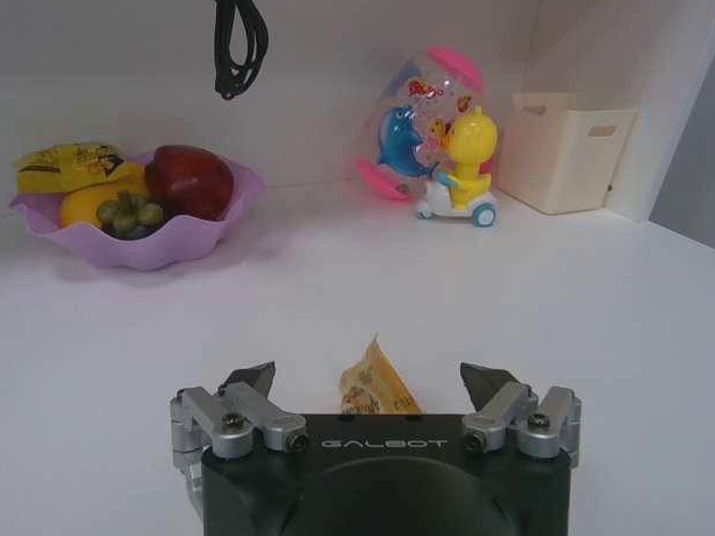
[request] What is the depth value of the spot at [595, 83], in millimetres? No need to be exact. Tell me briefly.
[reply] It's 569 mm away.
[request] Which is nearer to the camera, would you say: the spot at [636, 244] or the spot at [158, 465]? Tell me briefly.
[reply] The spot at [158, 465] is closer to the camera.
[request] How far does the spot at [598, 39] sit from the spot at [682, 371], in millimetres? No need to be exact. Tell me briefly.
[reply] Just about 426 mm.
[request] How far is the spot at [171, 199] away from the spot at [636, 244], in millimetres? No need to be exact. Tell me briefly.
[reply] roughly 485 mm
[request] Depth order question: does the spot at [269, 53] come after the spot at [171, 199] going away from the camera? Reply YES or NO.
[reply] YES.
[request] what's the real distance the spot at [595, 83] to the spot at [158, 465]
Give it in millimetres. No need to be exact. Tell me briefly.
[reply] It's about 617 mm.
